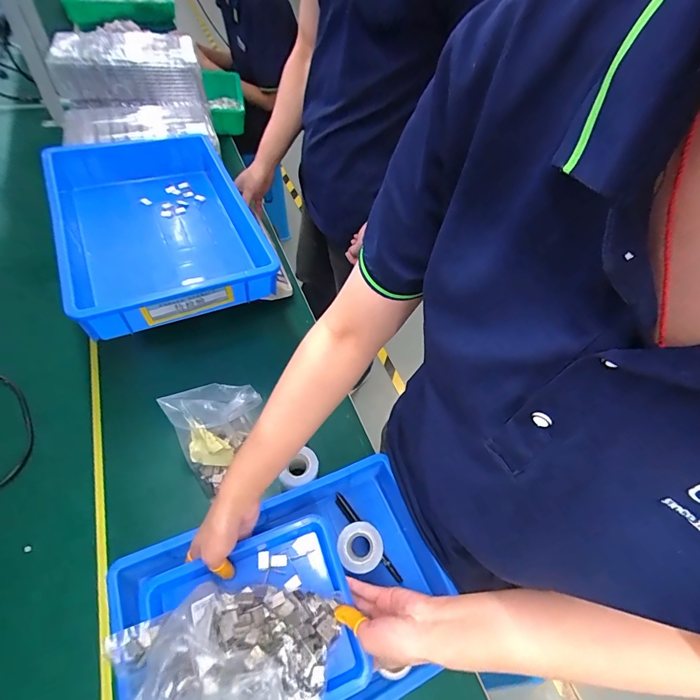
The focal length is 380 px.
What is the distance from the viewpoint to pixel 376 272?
31.5cm

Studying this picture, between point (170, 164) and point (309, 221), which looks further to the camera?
point (309, 221)

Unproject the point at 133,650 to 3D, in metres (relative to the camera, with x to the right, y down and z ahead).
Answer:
(-0.217, 0.301, 0.384)

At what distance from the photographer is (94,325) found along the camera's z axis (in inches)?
20.25

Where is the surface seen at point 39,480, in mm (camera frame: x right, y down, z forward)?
(-461, 194, 569)

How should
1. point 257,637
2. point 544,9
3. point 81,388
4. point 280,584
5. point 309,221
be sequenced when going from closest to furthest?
point 544,9, point 257,637, point 280,584, point 81,388, point 309,221

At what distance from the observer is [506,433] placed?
0.25 metres

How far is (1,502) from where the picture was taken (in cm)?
52.3

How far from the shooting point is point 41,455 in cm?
59.3

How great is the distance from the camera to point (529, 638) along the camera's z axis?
31.5 centimetres

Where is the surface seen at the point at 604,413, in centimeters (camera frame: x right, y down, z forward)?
(12.7, 3.2, 19.2)

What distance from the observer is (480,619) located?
0.34m

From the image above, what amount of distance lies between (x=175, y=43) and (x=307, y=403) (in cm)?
106.0

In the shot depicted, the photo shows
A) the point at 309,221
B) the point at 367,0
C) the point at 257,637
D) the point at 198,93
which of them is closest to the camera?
the point at 257,637

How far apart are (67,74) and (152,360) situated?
696mm

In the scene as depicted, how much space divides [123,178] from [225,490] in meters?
0.71

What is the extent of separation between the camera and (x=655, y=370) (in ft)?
0.50

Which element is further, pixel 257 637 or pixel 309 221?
pixel 309 221

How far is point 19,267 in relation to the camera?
0.82 meters

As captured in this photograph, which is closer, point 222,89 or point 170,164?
point 170,164

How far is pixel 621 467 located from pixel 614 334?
0.07m

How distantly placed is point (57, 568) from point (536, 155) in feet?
2.22

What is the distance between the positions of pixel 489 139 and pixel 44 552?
66.7 centimetres
